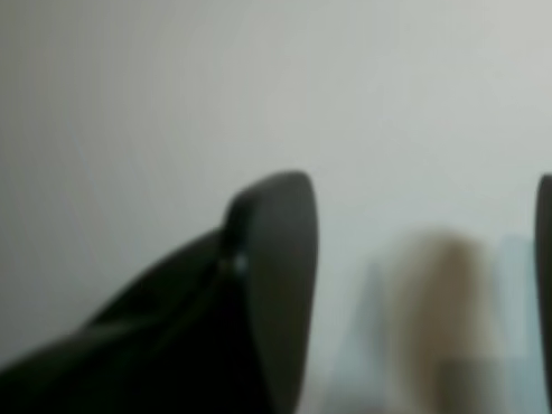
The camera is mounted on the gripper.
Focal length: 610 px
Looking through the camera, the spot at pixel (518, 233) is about 14.8 cm away.
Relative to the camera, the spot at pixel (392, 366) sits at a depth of 18.0 cm.
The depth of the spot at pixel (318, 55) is 19.1 cm.
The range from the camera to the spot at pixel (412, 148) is 16.9 cm.
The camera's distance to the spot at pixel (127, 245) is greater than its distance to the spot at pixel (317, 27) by 7.9 cm.
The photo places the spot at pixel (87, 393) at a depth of 7.0 cm.
